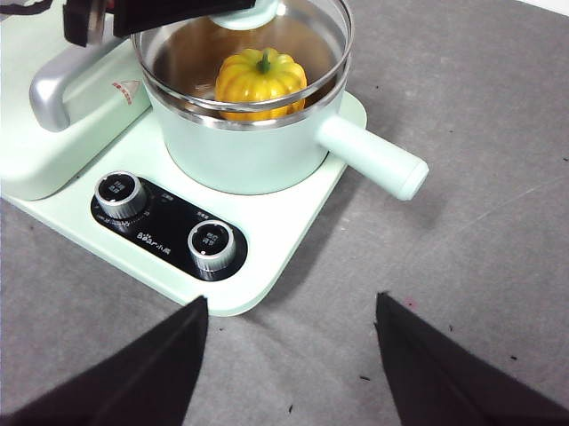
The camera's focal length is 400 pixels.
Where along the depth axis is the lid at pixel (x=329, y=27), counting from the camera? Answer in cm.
31.4 cm.
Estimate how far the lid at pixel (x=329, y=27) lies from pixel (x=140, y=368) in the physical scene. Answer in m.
0.298 m.
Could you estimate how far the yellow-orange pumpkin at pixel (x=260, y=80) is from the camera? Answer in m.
0.333 m.
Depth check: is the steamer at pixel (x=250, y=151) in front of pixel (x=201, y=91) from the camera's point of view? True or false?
True.
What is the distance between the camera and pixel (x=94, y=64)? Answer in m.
0.318 m.
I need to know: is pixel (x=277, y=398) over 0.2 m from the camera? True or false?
True.
